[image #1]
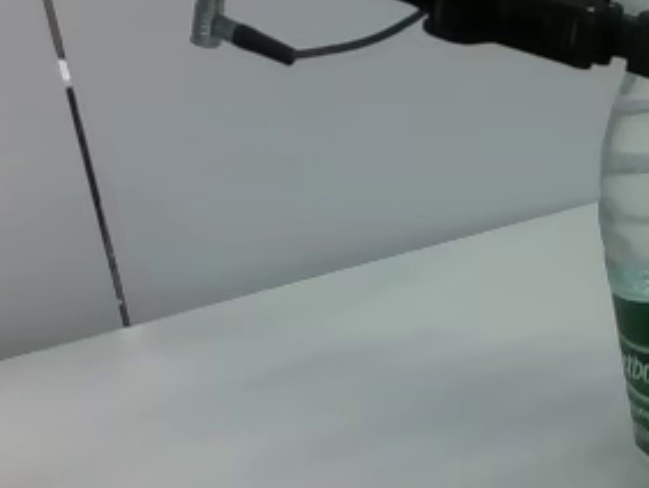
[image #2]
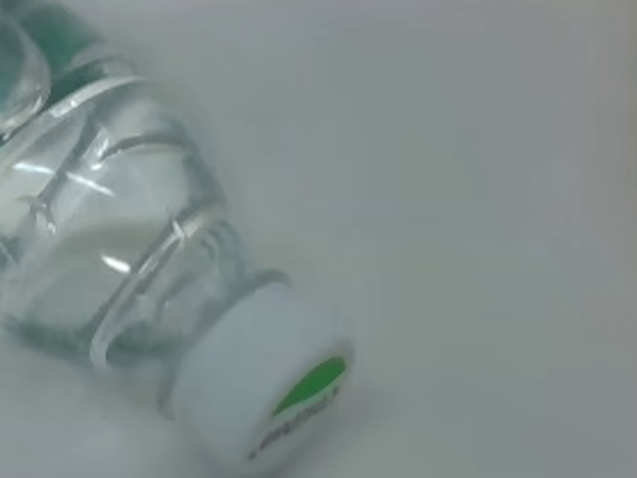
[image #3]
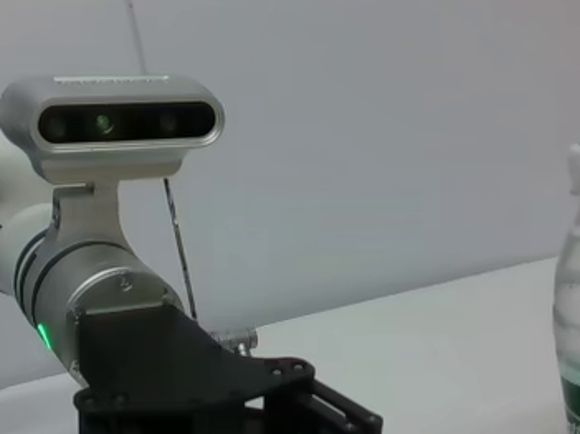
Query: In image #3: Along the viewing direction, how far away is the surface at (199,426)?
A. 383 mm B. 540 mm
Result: A
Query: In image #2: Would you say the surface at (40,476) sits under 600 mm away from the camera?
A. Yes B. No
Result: A
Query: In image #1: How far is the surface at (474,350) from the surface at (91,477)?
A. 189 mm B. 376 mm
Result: A
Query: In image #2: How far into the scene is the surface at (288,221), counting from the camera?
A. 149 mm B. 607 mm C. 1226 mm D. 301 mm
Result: D
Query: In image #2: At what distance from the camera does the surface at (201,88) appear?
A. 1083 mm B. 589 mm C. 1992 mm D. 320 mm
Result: D
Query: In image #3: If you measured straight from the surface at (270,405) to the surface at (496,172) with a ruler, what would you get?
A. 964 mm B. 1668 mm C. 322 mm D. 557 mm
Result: D
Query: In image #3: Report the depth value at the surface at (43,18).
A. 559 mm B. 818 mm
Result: B
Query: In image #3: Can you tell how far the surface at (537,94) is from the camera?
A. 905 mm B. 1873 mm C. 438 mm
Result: A
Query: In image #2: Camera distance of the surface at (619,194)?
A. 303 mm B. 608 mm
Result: A
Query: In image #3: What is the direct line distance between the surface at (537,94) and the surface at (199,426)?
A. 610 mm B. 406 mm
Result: A
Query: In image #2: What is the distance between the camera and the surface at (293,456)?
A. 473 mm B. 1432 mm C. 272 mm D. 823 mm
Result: C
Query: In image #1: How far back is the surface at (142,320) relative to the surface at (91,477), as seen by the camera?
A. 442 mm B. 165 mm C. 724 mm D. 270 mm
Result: D
